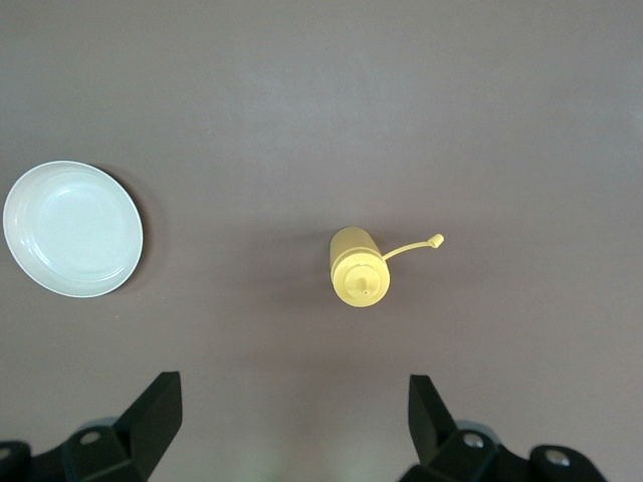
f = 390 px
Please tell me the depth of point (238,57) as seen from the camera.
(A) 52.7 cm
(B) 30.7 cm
(A)

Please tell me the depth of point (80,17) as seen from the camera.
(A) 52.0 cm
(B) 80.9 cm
(A)

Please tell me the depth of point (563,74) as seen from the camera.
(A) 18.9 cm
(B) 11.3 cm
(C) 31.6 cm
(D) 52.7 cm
(D)

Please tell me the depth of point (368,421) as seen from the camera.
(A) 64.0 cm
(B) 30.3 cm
(A)

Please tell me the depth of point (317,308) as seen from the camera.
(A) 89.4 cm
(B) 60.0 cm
(B)

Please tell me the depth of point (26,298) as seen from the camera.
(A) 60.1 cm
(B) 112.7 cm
(A)

